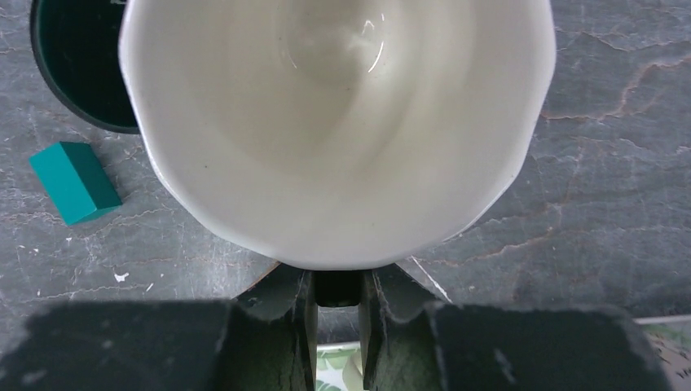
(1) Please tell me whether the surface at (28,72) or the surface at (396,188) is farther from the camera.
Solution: The surface at (28,72)
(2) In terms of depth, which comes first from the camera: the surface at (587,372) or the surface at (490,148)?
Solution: The surface at (587,372)
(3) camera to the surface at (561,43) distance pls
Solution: 23.5 centimetres
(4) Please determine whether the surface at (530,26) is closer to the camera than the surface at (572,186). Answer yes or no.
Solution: Yes
